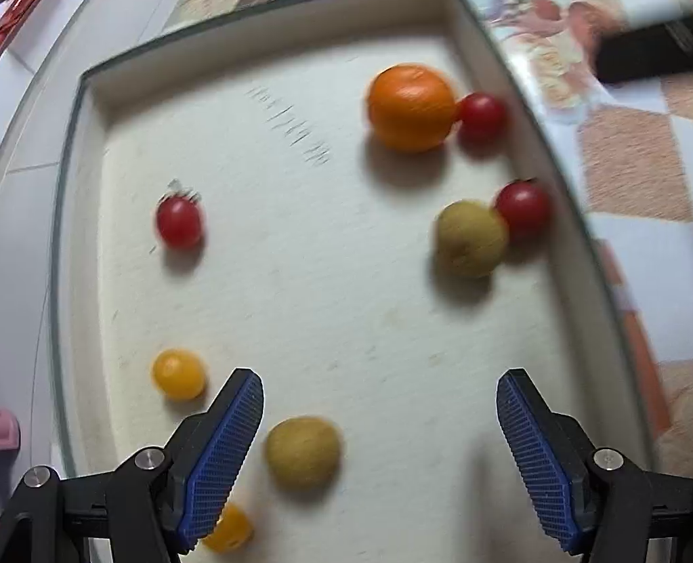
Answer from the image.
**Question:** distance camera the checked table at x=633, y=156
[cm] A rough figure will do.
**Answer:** around 16 centimetres

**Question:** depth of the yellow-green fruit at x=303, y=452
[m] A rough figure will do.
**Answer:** around 0.13 metres

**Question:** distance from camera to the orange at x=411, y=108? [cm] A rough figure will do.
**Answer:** around 15 centimetres

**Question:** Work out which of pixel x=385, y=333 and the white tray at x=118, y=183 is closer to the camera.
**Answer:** pixel x=385, y=333

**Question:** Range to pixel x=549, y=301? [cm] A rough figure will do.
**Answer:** around 15 centimetres

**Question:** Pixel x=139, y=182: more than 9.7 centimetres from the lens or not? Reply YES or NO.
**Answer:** YES

